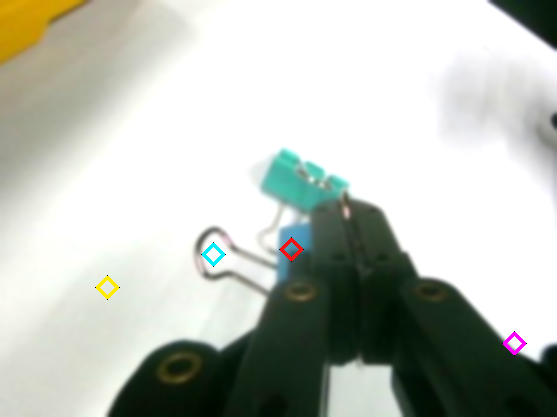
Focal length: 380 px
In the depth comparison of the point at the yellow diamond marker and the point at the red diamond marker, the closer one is the point at the red diamond marker.
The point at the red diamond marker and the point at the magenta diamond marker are 163 mm apart.
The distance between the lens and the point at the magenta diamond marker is 193 mm.
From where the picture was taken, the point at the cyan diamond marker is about 170 mm away.
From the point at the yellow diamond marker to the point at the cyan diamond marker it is 43 mm.
